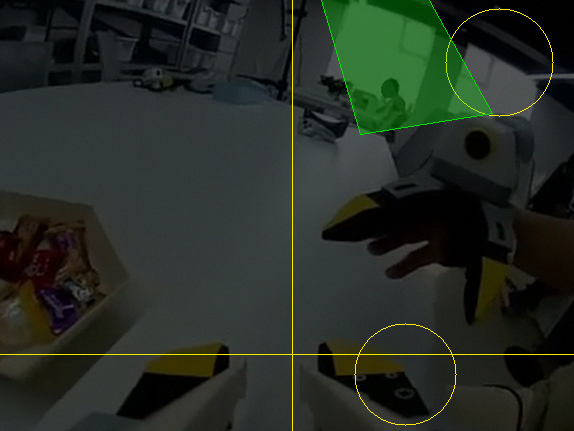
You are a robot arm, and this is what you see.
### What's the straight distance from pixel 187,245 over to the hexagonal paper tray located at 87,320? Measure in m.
0.159

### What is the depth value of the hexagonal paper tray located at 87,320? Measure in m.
0.164

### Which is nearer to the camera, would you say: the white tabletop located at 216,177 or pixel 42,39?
white tabletop located at 216,177

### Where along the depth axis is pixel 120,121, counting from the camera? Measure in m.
0.635

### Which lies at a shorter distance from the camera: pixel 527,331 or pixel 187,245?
pixel 187,245

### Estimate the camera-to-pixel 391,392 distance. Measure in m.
0.071

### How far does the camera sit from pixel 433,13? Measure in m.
4.094

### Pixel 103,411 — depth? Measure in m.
0.139

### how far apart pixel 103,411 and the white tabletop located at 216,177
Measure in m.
0.404

